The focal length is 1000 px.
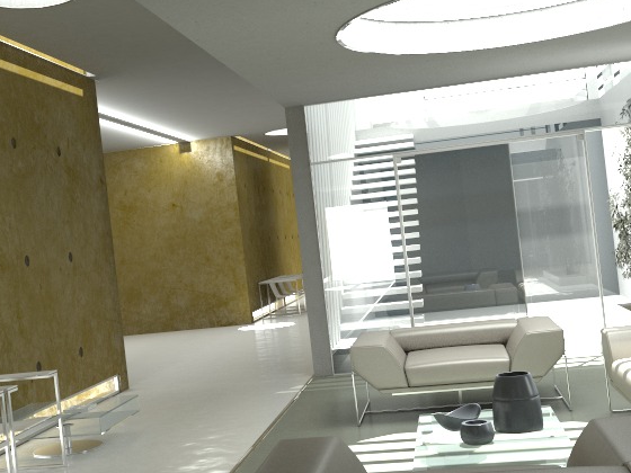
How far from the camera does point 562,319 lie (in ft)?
31.7

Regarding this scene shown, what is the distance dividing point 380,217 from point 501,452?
16.2 feet

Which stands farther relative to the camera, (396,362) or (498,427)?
(396,362)

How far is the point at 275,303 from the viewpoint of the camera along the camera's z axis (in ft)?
66.1

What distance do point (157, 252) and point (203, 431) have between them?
10.2 m

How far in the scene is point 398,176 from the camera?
32.2 ft

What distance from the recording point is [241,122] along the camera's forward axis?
15628 millimetres

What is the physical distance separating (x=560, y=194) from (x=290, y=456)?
6496 millimetres

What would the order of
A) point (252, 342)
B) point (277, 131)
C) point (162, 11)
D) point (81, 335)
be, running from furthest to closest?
point (277, 131)
point (252, 342)
point (81, 335)
point (162, 11)

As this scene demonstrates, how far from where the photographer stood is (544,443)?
524cm

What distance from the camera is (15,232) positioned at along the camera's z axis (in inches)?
318

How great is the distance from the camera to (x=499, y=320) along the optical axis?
311 inches

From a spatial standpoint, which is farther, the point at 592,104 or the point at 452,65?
the point at 592,104

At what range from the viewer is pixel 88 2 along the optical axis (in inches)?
289

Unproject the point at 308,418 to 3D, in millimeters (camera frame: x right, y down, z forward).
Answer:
(-59, 1402, 7705)

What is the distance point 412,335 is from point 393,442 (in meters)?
1.45

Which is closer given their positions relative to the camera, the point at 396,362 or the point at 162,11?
the point at 162,11

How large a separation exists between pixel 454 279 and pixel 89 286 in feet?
11.6

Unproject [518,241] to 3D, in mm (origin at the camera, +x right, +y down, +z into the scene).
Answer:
(1924, 50, 9694)

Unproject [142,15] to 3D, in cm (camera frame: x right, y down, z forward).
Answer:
(-138, -177, 793)

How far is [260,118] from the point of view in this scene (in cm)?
1549

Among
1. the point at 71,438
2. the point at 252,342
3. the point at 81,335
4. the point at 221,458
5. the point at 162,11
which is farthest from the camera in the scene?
the point at 252,342

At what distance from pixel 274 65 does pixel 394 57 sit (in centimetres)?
98
